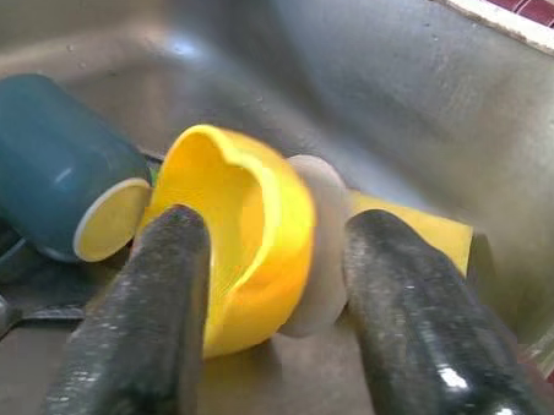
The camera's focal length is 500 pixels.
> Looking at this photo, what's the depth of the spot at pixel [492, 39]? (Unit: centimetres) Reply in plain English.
Measured from the camera, the spot at pixel [492, 39] is 24.9 centimetres away.
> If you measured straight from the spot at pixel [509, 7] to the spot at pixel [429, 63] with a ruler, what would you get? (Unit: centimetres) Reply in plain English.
The direct distance between the spot at pixel [509, 7] and the spot at pixel [429, 63] works out to 4.7 centimetres.
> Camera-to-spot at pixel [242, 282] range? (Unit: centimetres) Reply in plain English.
Looking through the camera, the spot at pixel [242, 282] is about 19.4 centimetres away.
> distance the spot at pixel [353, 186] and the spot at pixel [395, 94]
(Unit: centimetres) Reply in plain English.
distance from the spot at pixel [353, 186] to the spot at pixel [395, 94] is roughly 6.8 centimetres
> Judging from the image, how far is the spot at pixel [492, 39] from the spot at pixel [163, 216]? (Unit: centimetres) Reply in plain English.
As the crow flies, the spot at pixel [492, 39] to the spot at pixel [163, 216] is 21.8 centimetres.
